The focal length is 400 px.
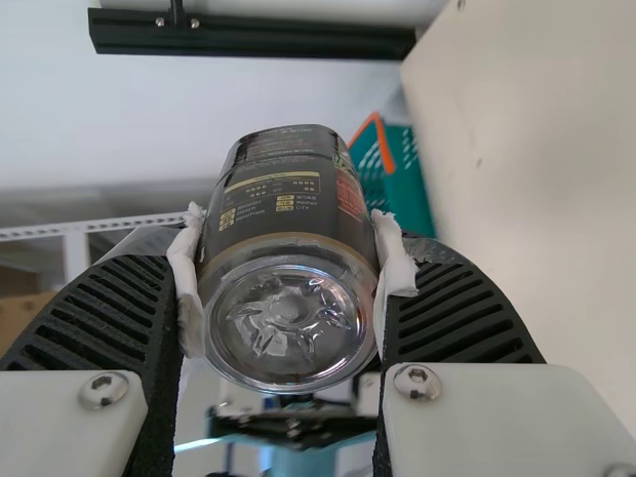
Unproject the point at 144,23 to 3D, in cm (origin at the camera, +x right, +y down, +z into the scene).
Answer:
(-21.9, -27.1, 50.2)

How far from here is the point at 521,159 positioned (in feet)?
1.500

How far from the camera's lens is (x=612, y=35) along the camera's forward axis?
34.7 centimetres

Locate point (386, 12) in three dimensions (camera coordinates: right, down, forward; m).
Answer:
(0.104, -0.344, 0.608)

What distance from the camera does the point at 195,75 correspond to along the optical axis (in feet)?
2.248

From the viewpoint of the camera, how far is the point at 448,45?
1.808 feet

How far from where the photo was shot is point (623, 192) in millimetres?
355

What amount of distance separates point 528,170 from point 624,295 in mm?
160

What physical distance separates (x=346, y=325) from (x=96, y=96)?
2.476ft

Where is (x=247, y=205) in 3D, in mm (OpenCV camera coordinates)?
(-20, -9, 113)

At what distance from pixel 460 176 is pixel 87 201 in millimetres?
1088

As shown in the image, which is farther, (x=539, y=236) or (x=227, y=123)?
(x=227, y=123)

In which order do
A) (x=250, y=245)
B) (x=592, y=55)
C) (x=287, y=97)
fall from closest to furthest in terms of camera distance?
(x=250, y=245), (x=592, y=55), (x=287, y=97)

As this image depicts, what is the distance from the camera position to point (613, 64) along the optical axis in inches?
13.74

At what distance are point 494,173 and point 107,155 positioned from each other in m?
0.826

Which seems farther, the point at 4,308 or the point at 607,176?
the point at 4,308

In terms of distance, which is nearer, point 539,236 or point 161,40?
point 539,236

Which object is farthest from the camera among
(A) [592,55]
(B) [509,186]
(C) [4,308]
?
(C) [4,308]

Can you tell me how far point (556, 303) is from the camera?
0.437m

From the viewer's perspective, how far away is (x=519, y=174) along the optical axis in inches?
18.24

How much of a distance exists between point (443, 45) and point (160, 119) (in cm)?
54.6

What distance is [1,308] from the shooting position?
918mm

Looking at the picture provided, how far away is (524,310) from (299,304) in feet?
1.499
